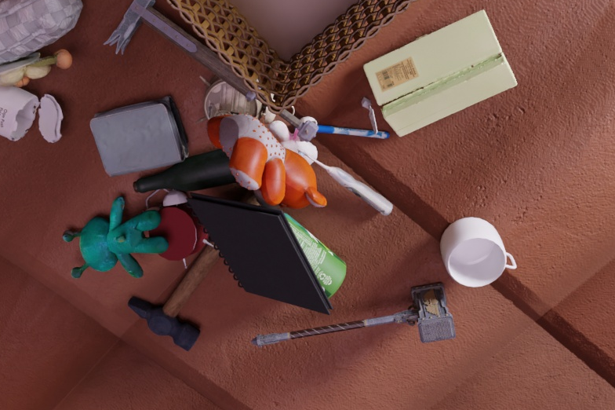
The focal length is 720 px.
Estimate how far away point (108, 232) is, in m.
1.078
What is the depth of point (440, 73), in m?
0.980
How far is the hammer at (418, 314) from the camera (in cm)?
115.4
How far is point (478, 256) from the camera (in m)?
1.078
